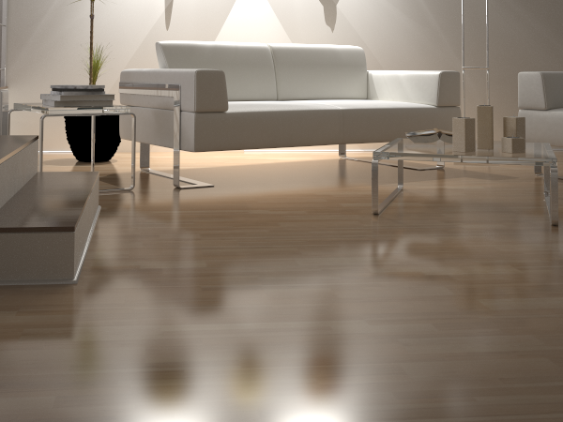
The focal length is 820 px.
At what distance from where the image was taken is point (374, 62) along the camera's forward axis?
5890 mm

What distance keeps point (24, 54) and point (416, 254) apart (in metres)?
3.71

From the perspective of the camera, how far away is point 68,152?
5636 millimetres

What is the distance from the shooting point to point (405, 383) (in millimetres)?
1652

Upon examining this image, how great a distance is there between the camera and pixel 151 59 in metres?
5.63

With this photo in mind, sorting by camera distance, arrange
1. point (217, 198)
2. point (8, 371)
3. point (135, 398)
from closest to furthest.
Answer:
point (135, 398), point (8, 371), point (217, 198)

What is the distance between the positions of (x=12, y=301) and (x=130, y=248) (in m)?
0.65

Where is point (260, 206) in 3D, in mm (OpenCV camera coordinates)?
(-90, -21, 3561)

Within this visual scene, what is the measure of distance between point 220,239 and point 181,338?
1.03 metres

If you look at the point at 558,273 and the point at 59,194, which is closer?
the point at 558,273

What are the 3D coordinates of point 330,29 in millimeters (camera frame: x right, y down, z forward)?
(360, -1282, 5798)

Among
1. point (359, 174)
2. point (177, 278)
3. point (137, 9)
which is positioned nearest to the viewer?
point (177, 278)

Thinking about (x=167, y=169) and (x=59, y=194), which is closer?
(x=59, y=194)

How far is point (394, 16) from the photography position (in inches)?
231

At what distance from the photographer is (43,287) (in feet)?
7.37

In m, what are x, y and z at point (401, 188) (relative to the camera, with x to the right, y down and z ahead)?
(0.58, -0.11, 4.08)

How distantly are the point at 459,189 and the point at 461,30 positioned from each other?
222cm

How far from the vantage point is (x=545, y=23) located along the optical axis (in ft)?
19.9

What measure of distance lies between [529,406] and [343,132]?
2.91m

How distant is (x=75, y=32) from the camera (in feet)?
18.1

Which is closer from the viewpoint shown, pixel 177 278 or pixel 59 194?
pixel 177 278

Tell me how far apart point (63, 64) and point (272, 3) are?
153 cm

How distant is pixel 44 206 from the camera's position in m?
2.57
